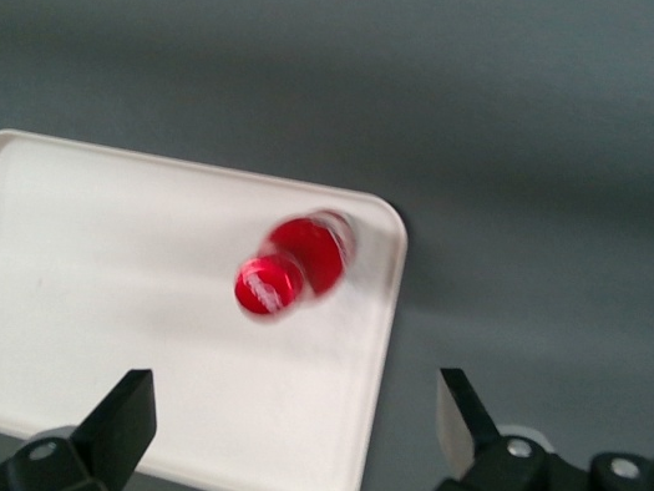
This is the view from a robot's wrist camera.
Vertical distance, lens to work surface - 15 in
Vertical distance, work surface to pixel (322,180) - 0 in
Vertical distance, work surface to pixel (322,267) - 4 in
